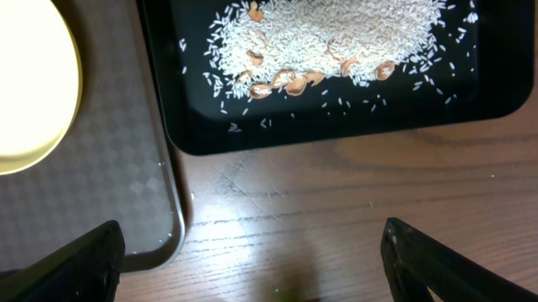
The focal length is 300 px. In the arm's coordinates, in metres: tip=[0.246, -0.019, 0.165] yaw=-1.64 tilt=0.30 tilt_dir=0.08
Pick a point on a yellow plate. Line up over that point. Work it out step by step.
Yellow plate: at (18, 62)
Going straight down, the gripper lands at: (256, 148)
Offset right in the image ≈ -0.218 m
Offset up in the image ≈ 0.078 m
Image right, in the arm's axes = (cos(yaw), sin(yaw)) = (cos(-1.64), sin(-1.64)) = (-0.069, -0.998)
Image up, in the arm's axes = (-sin(yaw), cos(yaw)) = (0.998, -0.069)
Move = offset right · image right + offset up · image up = -0.218 · (-0.069, -0.998) + 0.078 · (0.998, -0.069) = (0.093, 0.212) m
Goal = tip + move = (0.246, -0.019) + (0.093, 0.212) = (0.339, 0.193) m
Length of the move = √(0.093² + 0.212²) = 0.232 m
Lined up before the move (within 0.02 m)? 0.232 ≥ 0.02, so no
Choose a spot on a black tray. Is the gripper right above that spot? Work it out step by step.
Black tray: at (491, 88)
Going straight down, the gripper lands at: (256, 148)
Offset right in the image ≈ 0.199 m
Offset up in the image ≈ 0.055 m
Image right, in the arm's axes = (cos(yaw), sin(yaw)) = (cos(-1.64), sin(-1.64)) = (-0.069, -0.998)
Image up, in the arm's axes = (-sin(yaw), cos(yaw)) = (0.998, -0.069)
Move = offset right · image right + offset up · image up = 0.199 · (-0.069, -0.998) + 0.055 · (0.998, -0.069) = (0.041, -0.202) m
Goal = tip + move = (0.246, -0.019) + (0.041, -0.202) = (0.287, -0.221) m
Length of the move = √(0.041² + (-0.202)²) = 0.206 m
Lined up (within 0.02 m)? 0.206 ≥ 0.02, so no
